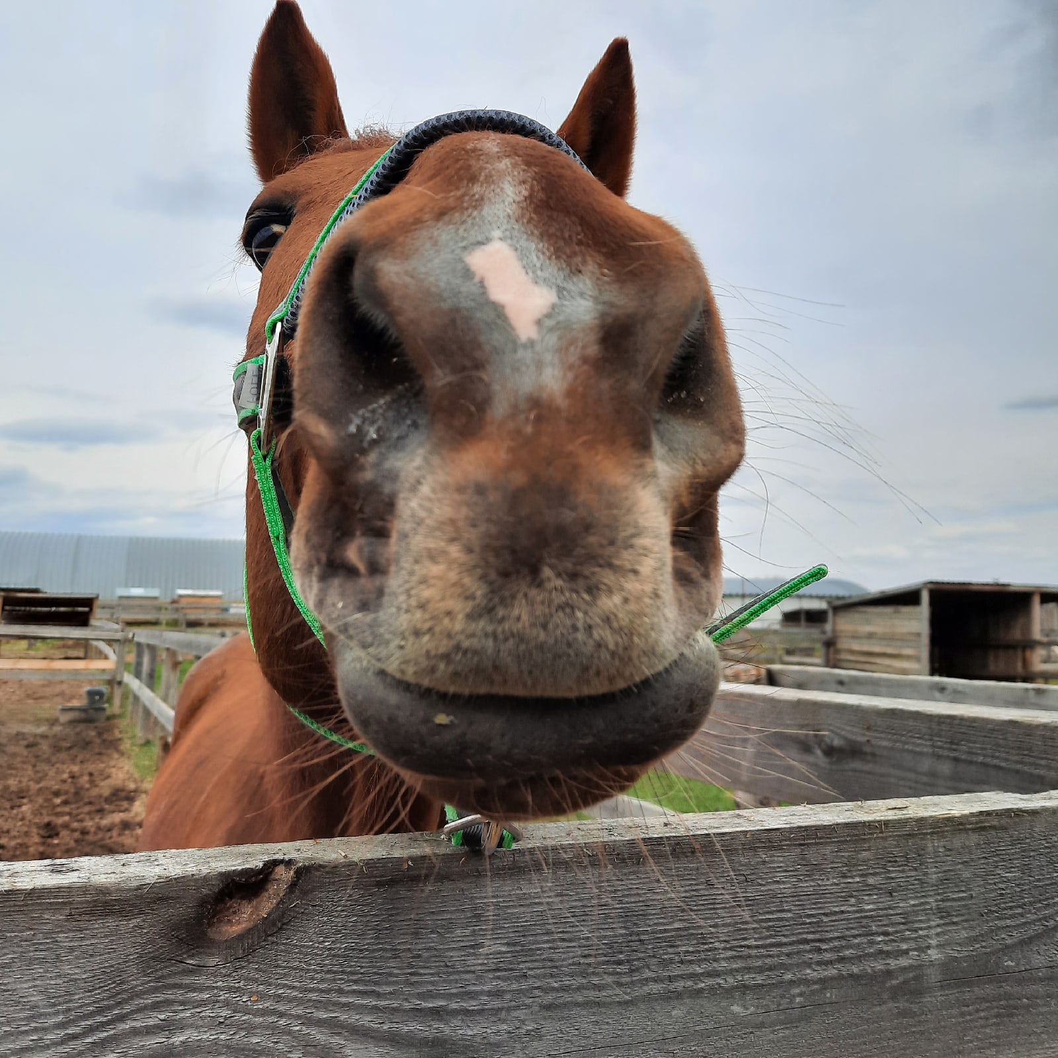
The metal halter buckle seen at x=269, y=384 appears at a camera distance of 53.4 centimetres.
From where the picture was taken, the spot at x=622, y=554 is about 36.9 centimetres away.
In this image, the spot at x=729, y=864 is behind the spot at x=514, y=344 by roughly 10.7 centimetres.
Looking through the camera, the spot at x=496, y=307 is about 38.2 centimetres away.
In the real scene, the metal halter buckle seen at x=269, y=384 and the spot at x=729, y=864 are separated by 33.5 centimetres, point to point.
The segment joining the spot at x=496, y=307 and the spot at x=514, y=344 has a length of 1.6 centimetres.
